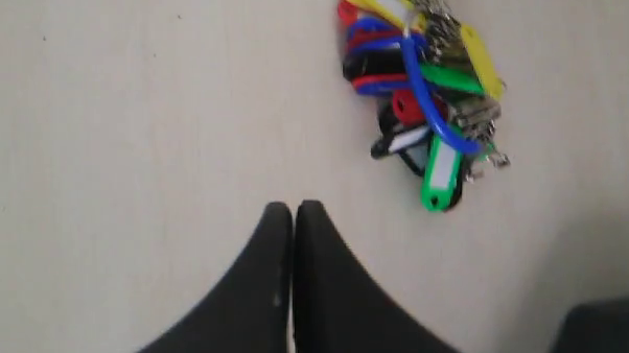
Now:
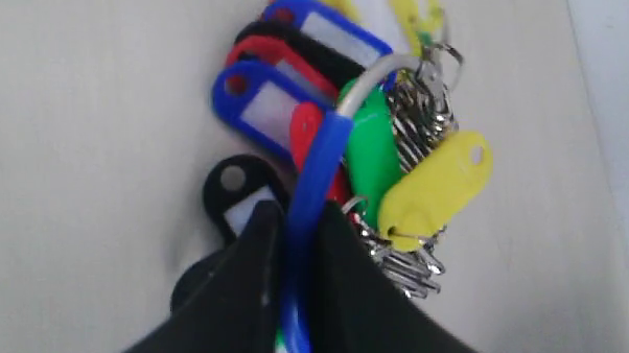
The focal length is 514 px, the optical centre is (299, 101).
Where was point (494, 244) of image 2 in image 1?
[572, 166]
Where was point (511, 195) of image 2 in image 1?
[589, 138]
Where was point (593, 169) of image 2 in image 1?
out of view
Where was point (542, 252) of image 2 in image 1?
[612, 178]
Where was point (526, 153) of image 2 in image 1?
[605, 113]
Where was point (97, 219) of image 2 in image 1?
[358, 117]
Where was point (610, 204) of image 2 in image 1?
out of view
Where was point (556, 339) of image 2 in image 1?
[617, 234]
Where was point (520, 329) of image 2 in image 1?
[588, 220]
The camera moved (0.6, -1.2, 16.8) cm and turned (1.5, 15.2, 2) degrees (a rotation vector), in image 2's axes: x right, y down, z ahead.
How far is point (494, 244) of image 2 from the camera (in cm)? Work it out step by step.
In image 1: (572, 166)
Lens distortion: small
Without the rotation = (572, 166) rotated by (-1.5, -15.2, -2) degrees = (418, 166)
Shift in y = 166 - 244 = -78 px
Pixels from centre = 166 - 101 = 65 px
Depth = (focal length * move down - pixels from centre * move ahead) / shift = (514 * (-1.2) - 65 * 16.8) / (-78) = (-616.8 - 1092) / (-78) = -1708.8 / (-78) = 21.9 cm
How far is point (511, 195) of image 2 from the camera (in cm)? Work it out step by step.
In image 1: (589, 138)
Lens distortion: small
Without the rotation = (589, 138) rotated by (-1.5, -15.2, -2) degrees = (431, 140)
Shift in x = 431 - 511 = -80 px
Pixels from centre = 431 - 299 = 132 px
Depth = (focal length * move right - pixels from centre * move ahead) / shift = (514 * 0.6 - 132 * 16.8) / (-80) = (308.4 - 2217.6) / (-80) = -1909.2 / (-80) = 23.9 cm
